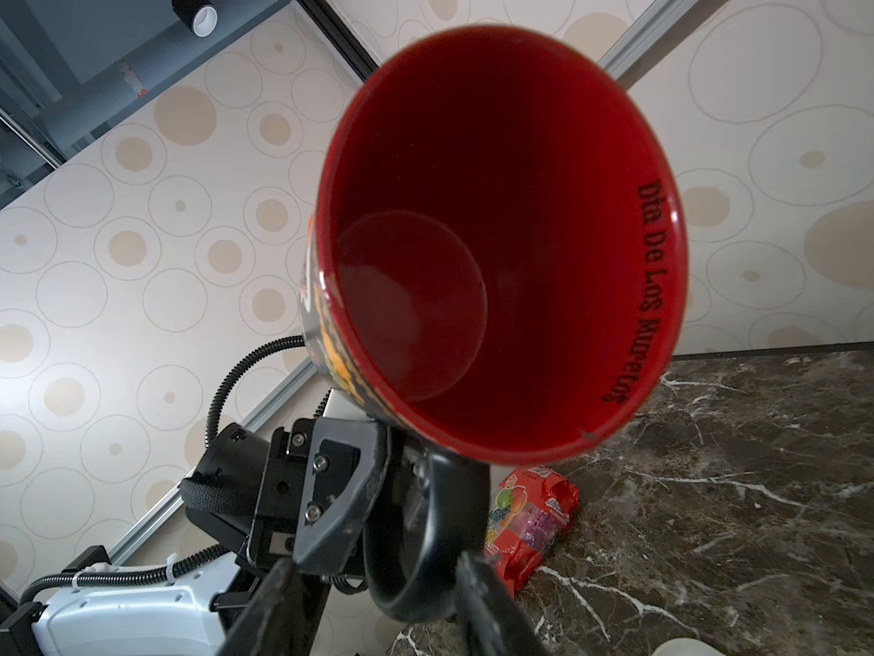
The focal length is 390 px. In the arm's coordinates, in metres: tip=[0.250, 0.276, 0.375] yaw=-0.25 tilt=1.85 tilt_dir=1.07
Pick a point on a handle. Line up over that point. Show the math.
Handle: at (428, 549)
Going straight down, the gripper lands: below the image
Error right in the image ≈ 0.011 m
Error up in the image ≈ 0.008 m
Image right, in the arm's axes = (cos(yaw), sin(yaw)) = (cos(-0.25), sin(-0.25)) = (0.969, -0.247)
Image up, in the arm's axes = (-sin(yaw), cos(yaw)) = (0.247, 0.969)
Move = error right · image right + error up · image up = 0.011 · (0.969, -0.247) + 0.008 · (0.247, 0.969) = (0.013, 0.005) m
New position = tip + move = (0.250, 0.276) + (0.013, 0.005) = (0.263, 0.281) m
Distance to move = √(0.013² + 0.005²) = 0.014 m
Already lined up (within 0.02 m)? 0.014 < 0.02, so yes
